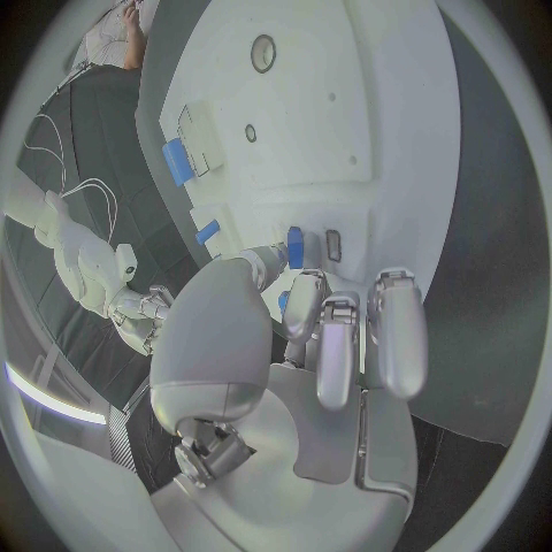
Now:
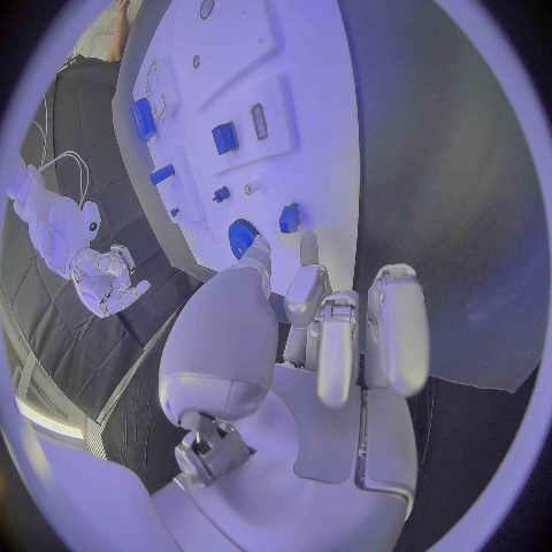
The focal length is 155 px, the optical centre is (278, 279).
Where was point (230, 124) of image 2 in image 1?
[298, 230]
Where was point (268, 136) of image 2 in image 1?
[341, 261]
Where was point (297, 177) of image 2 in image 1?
[360, 293]
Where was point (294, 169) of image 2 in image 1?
[359, 288]
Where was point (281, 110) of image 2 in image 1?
[361, 249]
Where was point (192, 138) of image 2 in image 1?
[242, 207]
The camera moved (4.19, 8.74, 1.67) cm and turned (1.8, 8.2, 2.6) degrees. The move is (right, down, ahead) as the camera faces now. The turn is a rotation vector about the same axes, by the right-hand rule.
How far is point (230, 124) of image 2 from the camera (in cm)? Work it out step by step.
Match in image 1: (298, 230)
Lens distortion: too large to triangulate
Depth by eye ≈ 11.6 cm
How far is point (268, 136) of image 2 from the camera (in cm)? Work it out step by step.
Match in image 1: (341, 261)
Lens distortion: too large to triangulate
Depth by eye ≈ 11.1 cm
